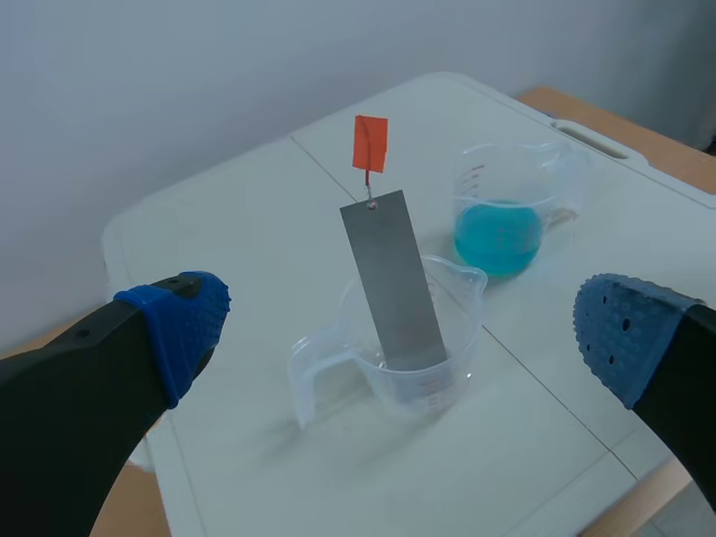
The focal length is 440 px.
Input: Order pixel (636, 91) and pixel (442, 86) by distance to the camera: which is closest?
Output: pixel (442, 86)
Input: Order pixel (605, 477) and pixel (628, 18) by distance to the camera: which is closest?
Output: pixel (605, 477)
Input: Order pixel (35, 35) and pixel (394, 407) by distance to the camera: which is closest?
Output: pixel (394, 407)
Input: Let me know the depth of pixel (503, 66). (Unit: cm) Just the number.
Output: 91.8
